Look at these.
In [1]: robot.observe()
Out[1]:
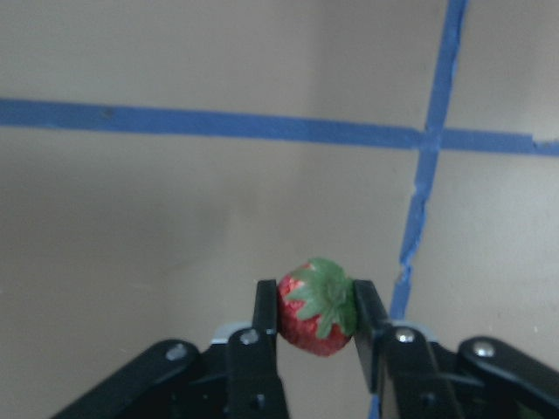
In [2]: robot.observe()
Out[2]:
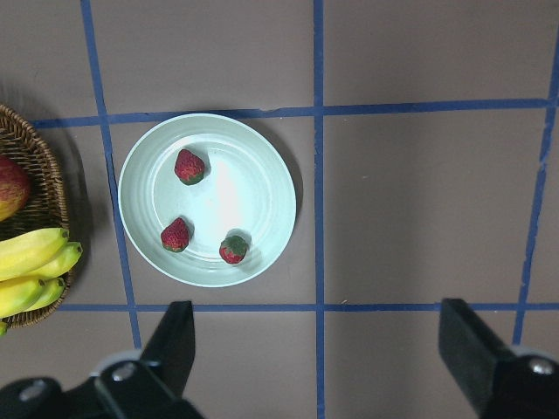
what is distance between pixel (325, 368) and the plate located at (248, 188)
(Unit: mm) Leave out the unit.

258

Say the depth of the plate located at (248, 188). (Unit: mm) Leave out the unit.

460

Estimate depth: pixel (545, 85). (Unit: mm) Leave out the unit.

412

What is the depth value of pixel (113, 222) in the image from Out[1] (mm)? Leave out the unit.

170

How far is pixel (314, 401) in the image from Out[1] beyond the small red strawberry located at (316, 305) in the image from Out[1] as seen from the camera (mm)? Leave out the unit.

88

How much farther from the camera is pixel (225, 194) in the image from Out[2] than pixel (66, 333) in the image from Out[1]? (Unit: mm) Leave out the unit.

282

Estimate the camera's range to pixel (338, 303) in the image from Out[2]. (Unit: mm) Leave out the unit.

499

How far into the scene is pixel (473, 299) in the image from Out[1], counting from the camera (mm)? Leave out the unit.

225

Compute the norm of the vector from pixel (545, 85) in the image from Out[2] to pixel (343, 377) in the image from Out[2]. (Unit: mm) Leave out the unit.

410

